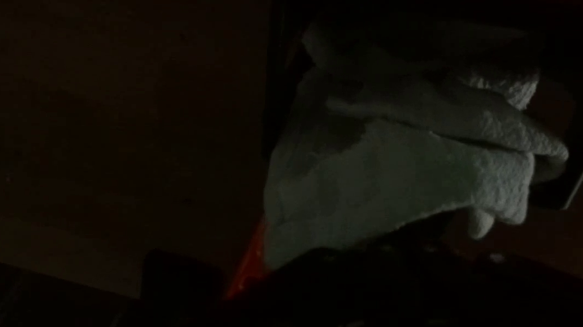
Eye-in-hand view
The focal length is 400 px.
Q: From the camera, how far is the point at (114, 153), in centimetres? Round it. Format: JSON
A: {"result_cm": 35}
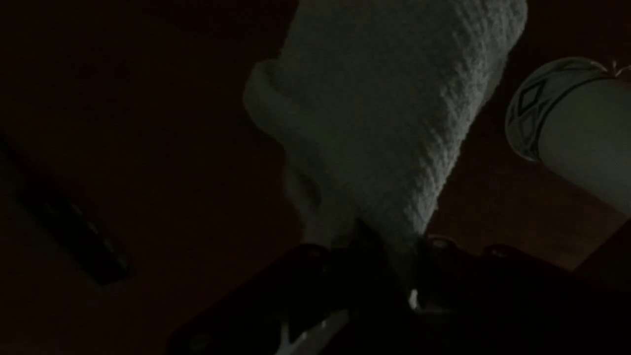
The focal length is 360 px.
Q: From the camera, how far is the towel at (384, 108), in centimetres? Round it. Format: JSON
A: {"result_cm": 13}
